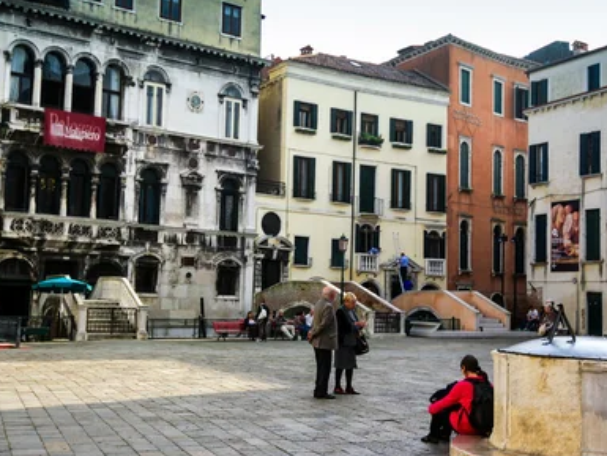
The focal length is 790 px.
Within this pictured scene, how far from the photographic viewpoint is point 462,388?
26.6 feet

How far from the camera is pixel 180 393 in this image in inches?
471

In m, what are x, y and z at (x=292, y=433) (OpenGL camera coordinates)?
(-0.12, -2.24, -8.72)

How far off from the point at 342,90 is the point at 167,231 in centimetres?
1226

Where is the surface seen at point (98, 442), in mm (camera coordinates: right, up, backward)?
(-2043, -2136, -7936)

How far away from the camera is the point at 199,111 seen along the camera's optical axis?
34.8 m

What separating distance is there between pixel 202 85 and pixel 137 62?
123 inches

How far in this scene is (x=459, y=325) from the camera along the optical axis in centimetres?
3457

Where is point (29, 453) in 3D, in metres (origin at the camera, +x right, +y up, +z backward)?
(-2.52, -2.07, -7.32)

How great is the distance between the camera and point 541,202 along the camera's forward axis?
121ft

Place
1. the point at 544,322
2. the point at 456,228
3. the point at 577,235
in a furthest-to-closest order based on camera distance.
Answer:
the point at 456,228, the point at 577,235, the point at 544,322

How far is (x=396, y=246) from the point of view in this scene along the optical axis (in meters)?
40.9

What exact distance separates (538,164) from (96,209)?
794 inches

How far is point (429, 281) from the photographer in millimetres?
41724

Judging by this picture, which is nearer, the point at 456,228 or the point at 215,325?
the point at 215,325

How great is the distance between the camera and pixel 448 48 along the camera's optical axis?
43385mm

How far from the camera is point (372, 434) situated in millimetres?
8752

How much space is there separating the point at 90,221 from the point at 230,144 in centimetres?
742

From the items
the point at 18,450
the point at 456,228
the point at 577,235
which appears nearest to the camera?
the point at 18,450

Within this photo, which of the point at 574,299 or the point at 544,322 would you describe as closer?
the point at 544,322

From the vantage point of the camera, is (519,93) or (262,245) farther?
(519,93)

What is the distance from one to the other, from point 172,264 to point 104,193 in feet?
13.5

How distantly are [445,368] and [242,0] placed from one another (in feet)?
77.8
